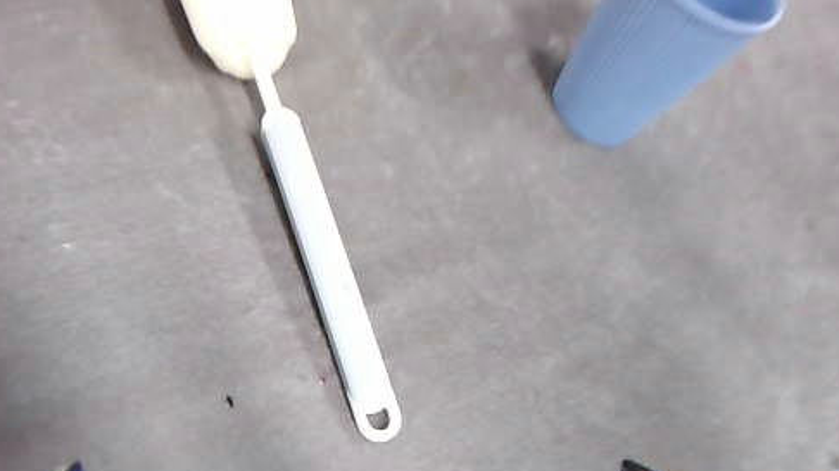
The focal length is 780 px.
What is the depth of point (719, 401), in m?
0.403
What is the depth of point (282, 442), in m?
0.318
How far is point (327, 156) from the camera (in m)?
0.391
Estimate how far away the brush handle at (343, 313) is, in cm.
36.3
